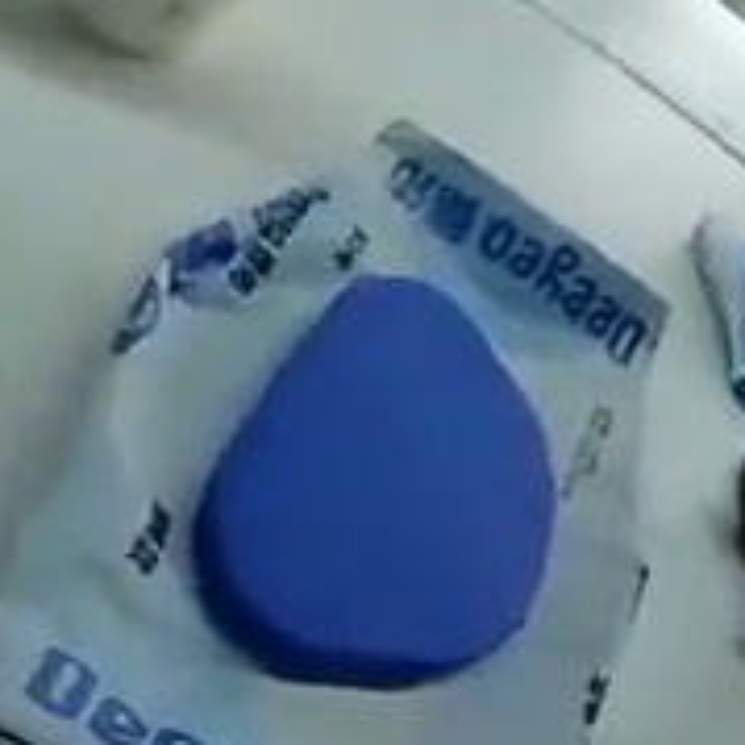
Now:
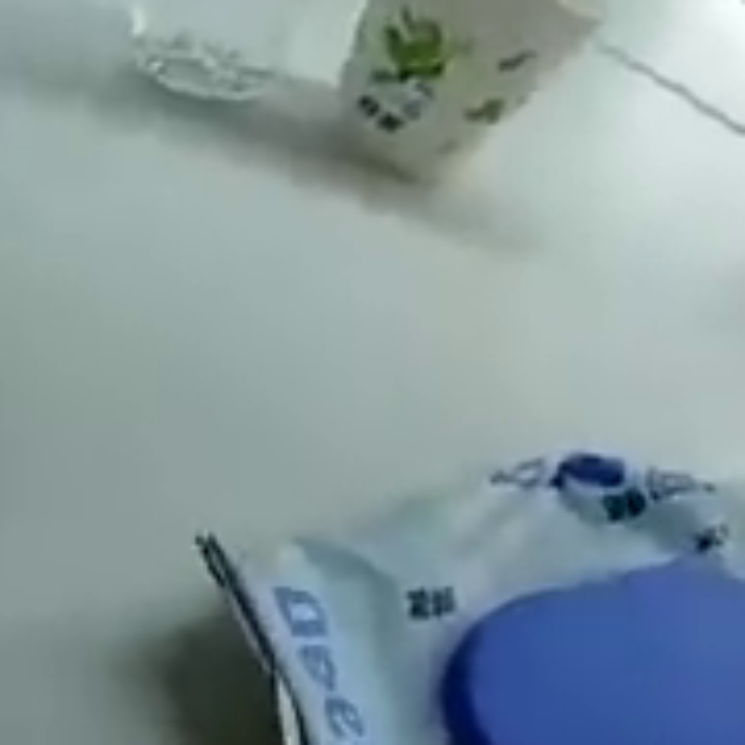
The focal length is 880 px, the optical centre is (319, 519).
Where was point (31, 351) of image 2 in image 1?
out of view
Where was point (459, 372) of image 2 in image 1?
[95, 253]
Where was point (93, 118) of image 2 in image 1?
out of view
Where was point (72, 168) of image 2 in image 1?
out of view
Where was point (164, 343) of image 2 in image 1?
out of view
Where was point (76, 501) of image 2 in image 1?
out of view
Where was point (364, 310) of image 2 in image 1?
out of view
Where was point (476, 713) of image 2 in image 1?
moved
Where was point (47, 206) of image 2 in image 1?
out of view
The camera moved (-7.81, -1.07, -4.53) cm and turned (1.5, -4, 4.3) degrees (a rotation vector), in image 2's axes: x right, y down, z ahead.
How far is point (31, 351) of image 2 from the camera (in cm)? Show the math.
Same point in image 1: out of view, so can't triangulate
Estimated depth ≈ 18.0 cm
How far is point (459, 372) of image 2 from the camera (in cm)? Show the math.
Same point in image 1: (95, 253)
Lens distortion: too large to triangulate
Estimated depth ≈ 23.3 cm
